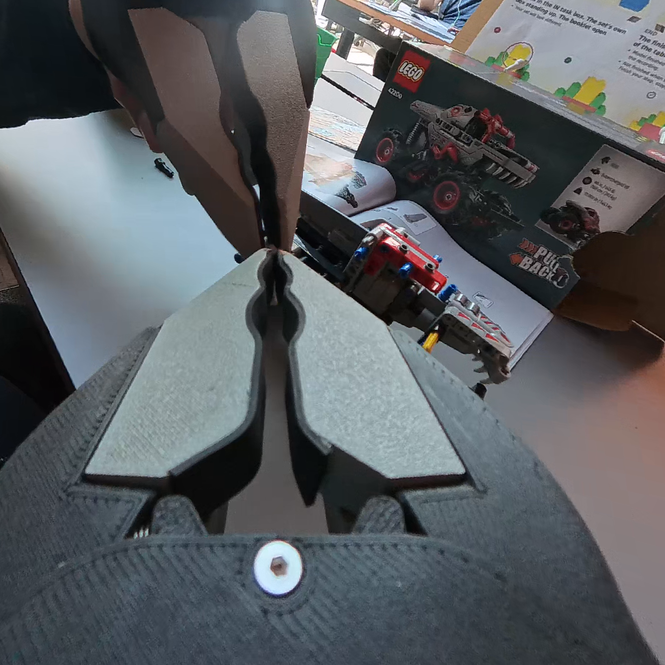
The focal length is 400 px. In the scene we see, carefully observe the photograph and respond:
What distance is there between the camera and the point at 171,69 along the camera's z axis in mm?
127

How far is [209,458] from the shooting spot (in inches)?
2.64

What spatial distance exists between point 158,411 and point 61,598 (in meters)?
0.031

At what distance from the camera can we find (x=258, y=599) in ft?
0.164

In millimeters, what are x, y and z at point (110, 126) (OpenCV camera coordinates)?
(-230, -214, 363)

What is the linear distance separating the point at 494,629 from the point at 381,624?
0.013m

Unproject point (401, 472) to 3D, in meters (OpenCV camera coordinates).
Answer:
(0.010, 0.022, 0.070)

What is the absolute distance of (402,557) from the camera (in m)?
0.056

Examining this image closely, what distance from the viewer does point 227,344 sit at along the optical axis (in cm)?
9.0

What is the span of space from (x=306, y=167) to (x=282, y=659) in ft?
1.433

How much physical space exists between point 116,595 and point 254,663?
0.058ft

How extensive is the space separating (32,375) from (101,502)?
393mm

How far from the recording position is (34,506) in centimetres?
5.7

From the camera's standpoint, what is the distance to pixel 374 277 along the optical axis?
230mm

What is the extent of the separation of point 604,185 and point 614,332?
147mm

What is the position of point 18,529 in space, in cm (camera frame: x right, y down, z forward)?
(-4.5, 2.8, 5.4)

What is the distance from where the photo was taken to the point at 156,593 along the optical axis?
48 millimetres

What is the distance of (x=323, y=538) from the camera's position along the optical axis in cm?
5.6
